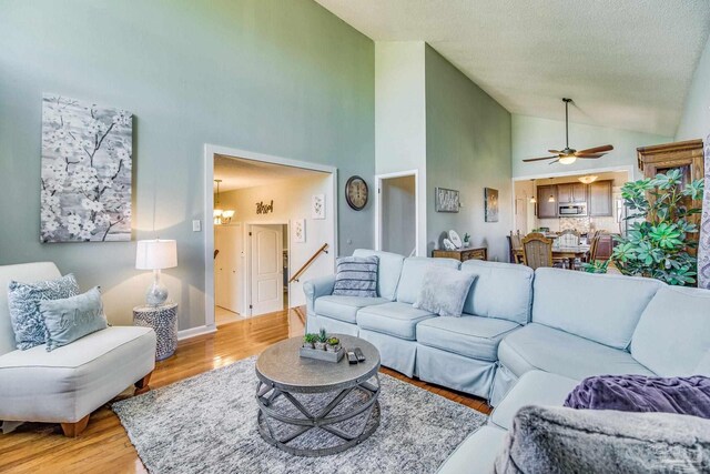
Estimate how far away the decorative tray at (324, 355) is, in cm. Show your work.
Edges: (299, 354), (344, 355)
True size ~ 27.4 cm
Size in the image = sqrt((344 - 299)**2 + (355 - 354)**2) = 45 px
Focal length ~ 340 px
Distance from the camera = focal length * true size / size in the image = 340 * 27.4 / 45 = 207.0 cm
